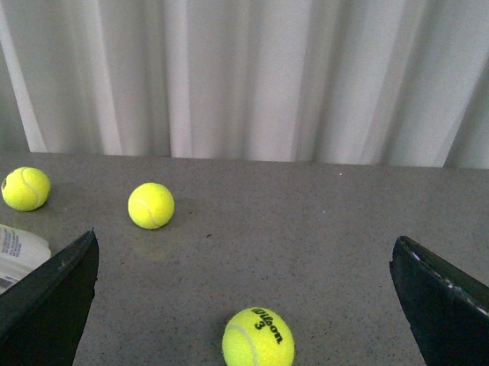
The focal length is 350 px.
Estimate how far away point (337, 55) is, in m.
0.630
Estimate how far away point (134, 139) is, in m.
0.699
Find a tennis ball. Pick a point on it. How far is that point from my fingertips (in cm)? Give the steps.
Where the fingertips would meet: pixel (238, 244), depth ≈ 10.0 cm
Tennis ball: pixel (258, 345), depth ≈ 30.7 cm
Ahead = object depth − fingertip depth = 30.7 − 10.0 = 20.7 cm
Right of the fingertips ≈ 3.4 cm
Down from the fingertips ≈ 13.6 cm
Straight-line distance = √(ahead² + right² + down²) = √(20.7² + 3.4² + 13.6²) = 25.0 cm
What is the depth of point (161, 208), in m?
0.497
